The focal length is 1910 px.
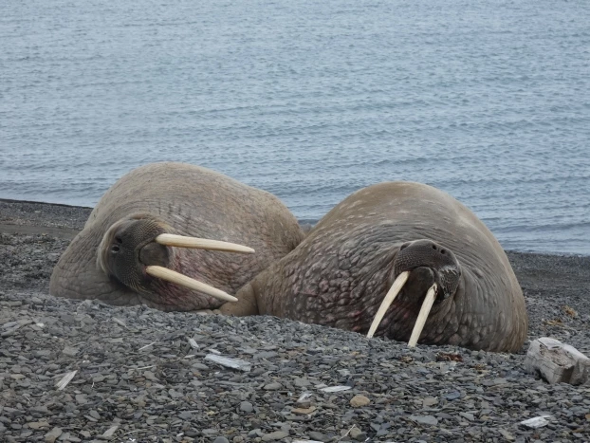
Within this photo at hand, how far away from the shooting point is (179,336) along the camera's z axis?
1088cm

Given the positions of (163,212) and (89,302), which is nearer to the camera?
(89,302)

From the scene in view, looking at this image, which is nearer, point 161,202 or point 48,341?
point 48,341

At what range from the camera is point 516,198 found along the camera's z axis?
138 feet

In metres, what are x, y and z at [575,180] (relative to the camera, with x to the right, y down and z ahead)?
(6.65, -0.97, 45.28)

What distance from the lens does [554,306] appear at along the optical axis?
19141mm

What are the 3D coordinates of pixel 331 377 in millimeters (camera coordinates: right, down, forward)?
(186, 794, 9750)

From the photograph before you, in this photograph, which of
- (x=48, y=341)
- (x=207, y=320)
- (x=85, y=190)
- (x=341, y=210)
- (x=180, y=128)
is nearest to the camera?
(x=48, y=341)

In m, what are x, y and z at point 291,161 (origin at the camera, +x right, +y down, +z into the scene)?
(-0.09, -1.57, 50.28)

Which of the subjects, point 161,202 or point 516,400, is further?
point 161,202

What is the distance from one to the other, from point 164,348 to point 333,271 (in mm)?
3340

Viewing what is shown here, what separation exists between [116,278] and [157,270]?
2.77 ft

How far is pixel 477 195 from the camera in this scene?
4284cm

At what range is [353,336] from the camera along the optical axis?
1220 centimetres

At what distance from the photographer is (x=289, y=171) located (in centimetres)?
4769

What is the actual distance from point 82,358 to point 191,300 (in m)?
5.06

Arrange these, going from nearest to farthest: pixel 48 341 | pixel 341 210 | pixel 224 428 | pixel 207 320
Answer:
pixel 224 428 < pixel 48 341 < pixel 207 320 < pixel 341 210

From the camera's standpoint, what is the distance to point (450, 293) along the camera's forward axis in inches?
481

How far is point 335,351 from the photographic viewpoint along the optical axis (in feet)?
35.5

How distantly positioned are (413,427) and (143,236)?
598 cm

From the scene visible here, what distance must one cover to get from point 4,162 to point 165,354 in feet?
136

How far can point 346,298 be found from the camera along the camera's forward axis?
1343cm

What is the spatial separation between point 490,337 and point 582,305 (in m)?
8.64
